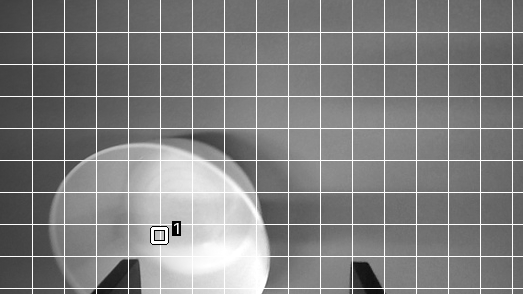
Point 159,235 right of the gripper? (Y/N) N
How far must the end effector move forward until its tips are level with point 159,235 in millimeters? 68
